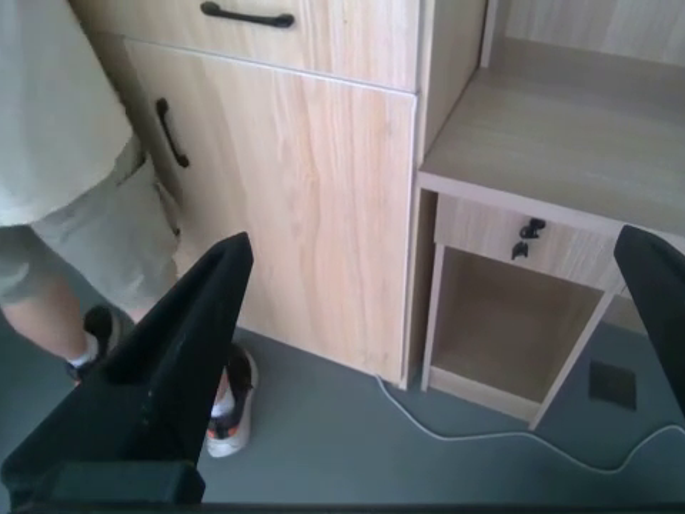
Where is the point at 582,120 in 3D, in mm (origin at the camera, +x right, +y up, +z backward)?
(351, 199, -656)

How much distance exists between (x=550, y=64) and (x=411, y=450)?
0.79 m

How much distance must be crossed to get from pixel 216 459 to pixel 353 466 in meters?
0.29

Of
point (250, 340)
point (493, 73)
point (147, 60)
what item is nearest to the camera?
point (147, 60)

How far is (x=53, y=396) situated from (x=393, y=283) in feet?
3.03

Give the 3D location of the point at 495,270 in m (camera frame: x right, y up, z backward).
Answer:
(0.372, -0.034, -1.108)

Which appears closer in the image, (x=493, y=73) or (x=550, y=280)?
(x=493, y=73)

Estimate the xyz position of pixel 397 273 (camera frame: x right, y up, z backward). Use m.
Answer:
(0.090, -0.028, -0.757)

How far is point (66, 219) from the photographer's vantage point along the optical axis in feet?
2.06

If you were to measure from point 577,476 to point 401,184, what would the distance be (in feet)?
2.41

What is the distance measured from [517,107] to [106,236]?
2.012 feet

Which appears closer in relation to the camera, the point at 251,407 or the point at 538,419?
the point at 538,419

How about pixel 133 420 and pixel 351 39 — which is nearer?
pixel 133 420

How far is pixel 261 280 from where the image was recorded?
3.079 ft

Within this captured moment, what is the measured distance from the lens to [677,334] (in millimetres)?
96

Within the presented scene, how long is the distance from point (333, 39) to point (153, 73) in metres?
0.29

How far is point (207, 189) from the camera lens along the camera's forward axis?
80.9 cm

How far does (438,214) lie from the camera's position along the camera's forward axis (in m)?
0.65

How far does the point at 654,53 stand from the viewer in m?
0.74

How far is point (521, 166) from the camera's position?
1.970 ft

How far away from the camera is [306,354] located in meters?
1.15

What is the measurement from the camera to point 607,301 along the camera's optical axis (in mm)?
651

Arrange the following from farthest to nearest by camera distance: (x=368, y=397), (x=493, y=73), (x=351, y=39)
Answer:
(x=368, y=397)
(x=493, y=73)
(x=351, y=39)
